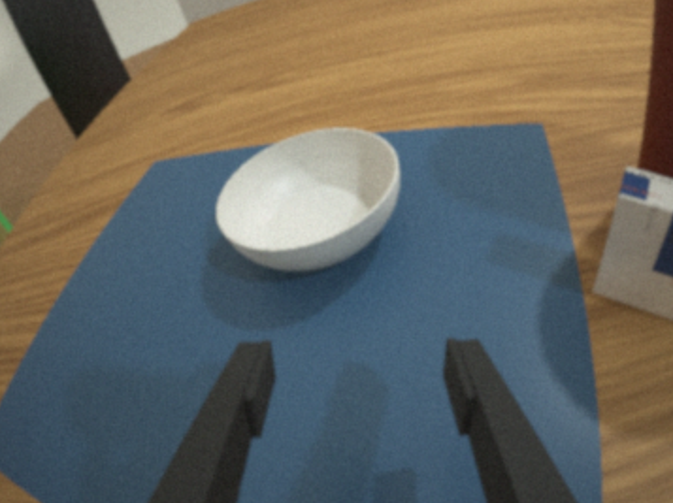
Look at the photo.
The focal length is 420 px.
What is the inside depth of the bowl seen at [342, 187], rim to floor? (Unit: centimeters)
3 cm
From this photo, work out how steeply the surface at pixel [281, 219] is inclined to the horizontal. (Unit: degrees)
1 deg
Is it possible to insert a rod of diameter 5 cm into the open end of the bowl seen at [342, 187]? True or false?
true
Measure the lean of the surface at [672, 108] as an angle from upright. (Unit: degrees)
2 deg
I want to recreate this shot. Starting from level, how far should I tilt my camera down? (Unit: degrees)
44 deg
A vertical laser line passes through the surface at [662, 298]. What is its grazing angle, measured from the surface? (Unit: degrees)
0 deg
